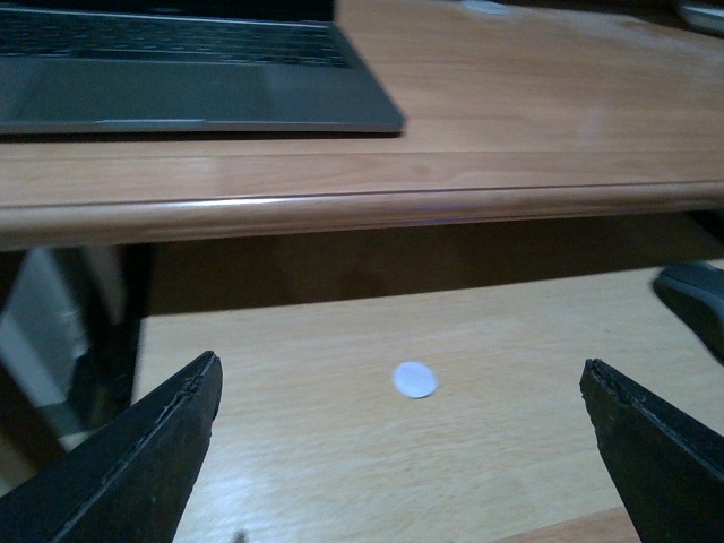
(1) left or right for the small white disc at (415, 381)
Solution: right
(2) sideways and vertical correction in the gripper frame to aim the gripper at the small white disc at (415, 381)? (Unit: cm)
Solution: right 2.3 cm and down 11.6 cm
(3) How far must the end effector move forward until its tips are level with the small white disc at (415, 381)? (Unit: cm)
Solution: ~12.2 cm
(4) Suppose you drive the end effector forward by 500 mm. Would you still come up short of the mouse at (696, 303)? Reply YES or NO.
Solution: NO
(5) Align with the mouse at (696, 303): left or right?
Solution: right
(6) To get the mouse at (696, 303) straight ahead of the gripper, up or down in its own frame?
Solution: down
